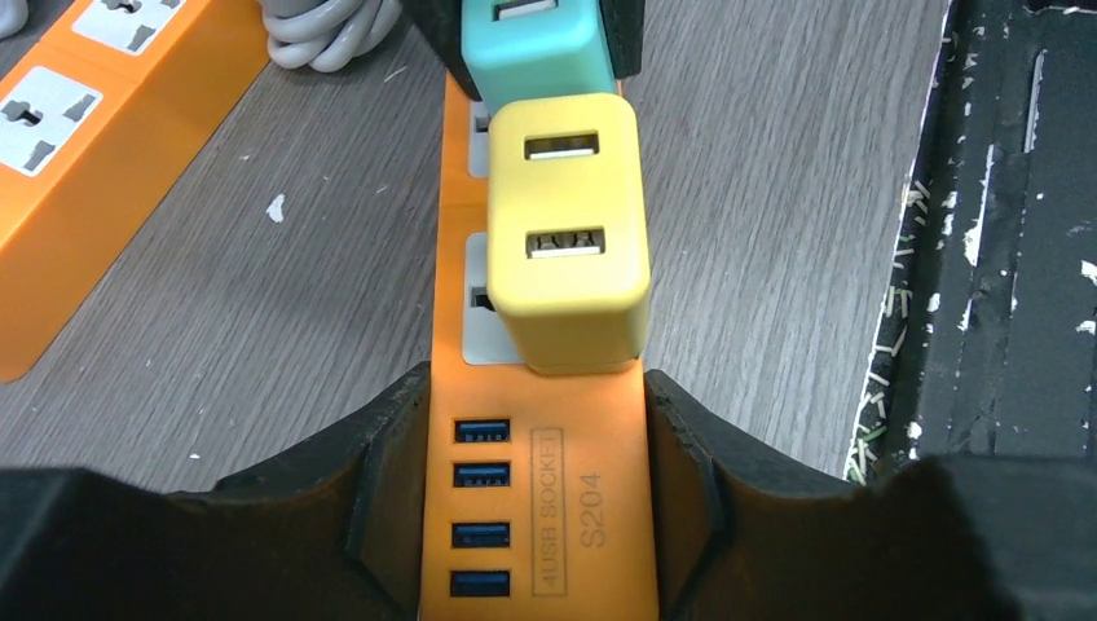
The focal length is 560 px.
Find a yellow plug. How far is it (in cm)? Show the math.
Pixel: (568, 233)
Opposite edges: (488, 234), (646, 234)
Apparent size = 646 - 488 = 158 px
True size ≈ 2.5 cm
Depth = focal length * true size / apparent size = 560 * 2.5 / 158 = 8.9 cm
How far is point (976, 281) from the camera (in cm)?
15.3
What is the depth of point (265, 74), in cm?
21.4
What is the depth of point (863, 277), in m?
0.157
